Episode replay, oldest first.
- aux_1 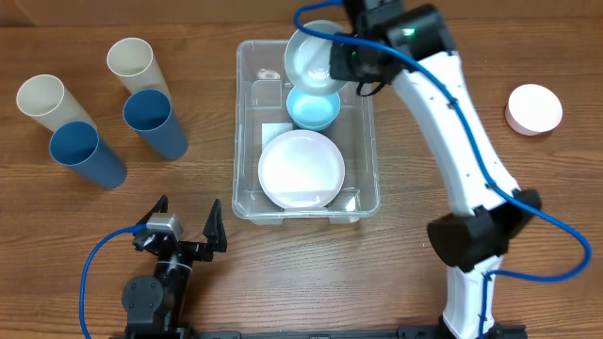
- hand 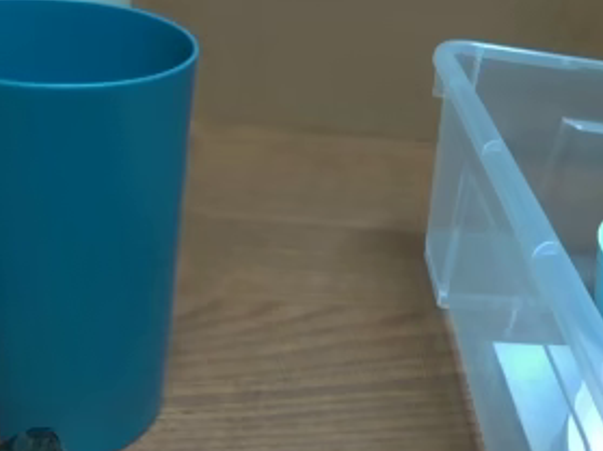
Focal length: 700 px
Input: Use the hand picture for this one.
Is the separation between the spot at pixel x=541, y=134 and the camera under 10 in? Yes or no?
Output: no
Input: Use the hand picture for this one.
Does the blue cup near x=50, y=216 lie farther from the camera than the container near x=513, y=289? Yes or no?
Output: no
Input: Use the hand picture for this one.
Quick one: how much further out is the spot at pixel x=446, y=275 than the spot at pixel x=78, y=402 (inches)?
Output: 4.8
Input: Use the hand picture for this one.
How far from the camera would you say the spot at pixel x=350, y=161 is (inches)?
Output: 22.6
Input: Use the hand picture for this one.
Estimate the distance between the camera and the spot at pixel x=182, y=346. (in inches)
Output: 14.5
